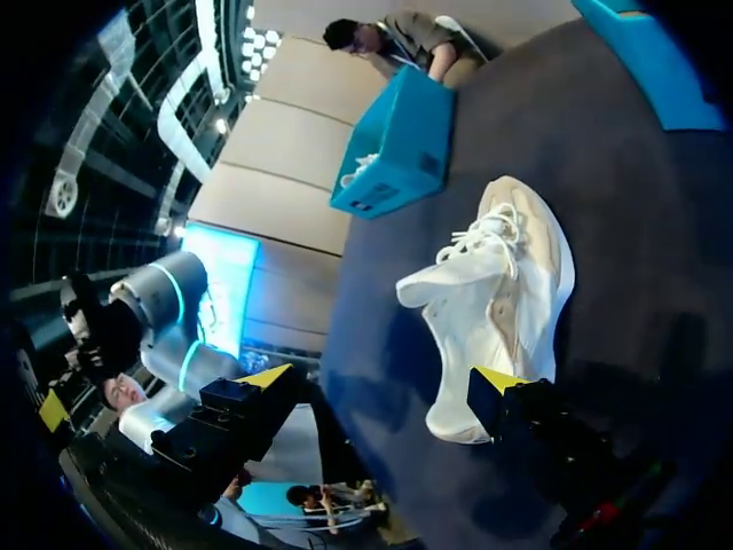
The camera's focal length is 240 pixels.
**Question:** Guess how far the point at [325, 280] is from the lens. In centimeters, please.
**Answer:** Around 204.8 centimeters.

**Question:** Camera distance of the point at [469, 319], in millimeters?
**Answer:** Around 226 millimeters.

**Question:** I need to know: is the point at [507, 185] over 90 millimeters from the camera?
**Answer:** Yes.

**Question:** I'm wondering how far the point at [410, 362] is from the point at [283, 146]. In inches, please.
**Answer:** Around 90.2 inches.

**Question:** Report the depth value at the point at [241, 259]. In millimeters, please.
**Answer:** Around 1596 millimeters.

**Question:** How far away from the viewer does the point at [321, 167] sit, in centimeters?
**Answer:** Around 207.0 centimeters.

